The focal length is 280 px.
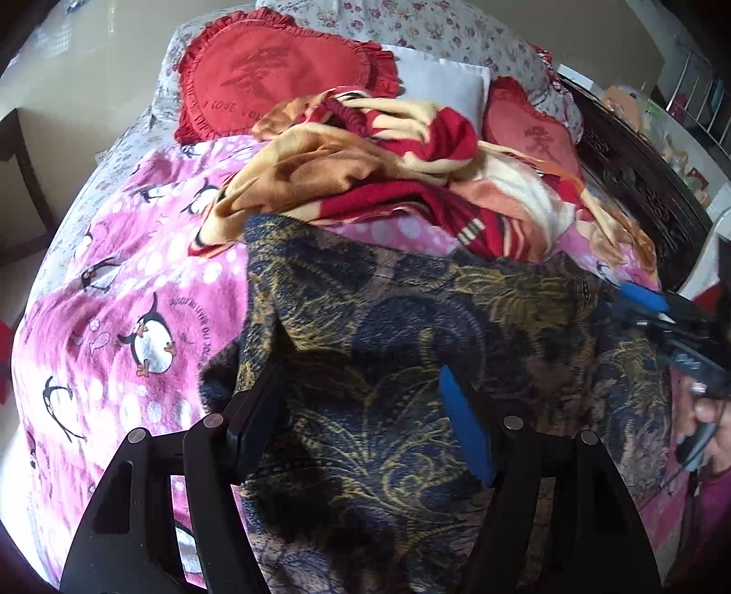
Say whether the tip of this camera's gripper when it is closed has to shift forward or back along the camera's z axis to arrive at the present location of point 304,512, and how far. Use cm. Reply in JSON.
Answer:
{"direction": "back", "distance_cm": 2.6}

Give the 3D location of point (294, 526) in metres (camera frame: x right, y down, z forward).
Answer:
(-0.031, 0.107, 0.097)

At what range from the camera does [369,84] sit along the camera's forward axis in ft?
1.317

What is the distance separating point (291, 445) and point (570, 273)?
273mm

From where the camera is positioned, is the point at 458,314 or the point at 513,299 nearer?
the point at 458,314

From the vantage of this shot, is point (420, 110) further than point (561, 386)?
Yes

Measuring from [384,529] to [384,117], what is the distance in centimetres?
30.6

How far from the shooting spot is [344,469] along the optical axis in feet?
0.389

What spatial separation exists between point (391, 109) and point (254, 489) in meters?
0.287

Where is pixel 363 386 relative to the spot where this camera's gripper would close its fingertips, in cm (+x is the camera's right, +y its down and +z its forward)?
(0.1, 0.8, 0.2)

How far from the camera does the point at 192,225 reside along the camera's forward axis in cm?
19.3

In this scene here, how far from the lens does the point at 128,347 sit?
0.131 meters

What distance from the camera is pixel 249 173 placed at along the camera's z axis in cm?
18.7

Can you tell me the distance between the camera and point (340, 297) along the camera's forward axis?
13.7cm

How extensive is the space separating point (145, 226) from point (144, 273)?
0.293ft

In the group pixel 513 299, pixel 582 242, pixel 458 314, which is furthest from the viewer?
pixel 582 242

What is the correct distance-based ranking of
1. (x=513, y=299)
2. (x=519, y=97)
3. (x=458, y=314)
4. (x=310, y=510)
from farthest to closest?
(x=519, y=97) → (x=513, y=299) → (x=458, y=314) → (x=310, y=510)

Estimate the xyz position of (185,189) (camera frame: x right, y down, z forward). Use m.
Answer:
(-0.188, -0.117, 0.242)

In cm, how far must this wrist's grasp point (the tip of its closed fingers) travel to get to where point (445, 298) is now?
6.4

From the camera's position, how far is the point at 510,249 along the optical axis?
0.214 m

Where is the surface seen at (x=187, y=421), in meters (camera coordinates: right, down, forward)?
(-0.098, 0.069, 0.125)

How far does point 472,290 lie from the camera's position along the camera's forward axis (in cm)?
16.2

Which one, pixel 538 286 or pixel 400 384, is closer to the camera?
pixel 400 384

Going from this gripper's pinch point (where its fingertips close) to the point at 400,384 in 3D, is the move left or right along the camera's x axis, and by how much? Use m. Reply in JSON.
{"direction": "right", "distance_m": 0.020}

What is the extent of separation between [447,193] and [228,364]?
200 millimetres

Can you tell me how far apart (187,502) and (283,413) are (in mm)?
98

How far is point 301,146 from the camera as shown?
0.199 m
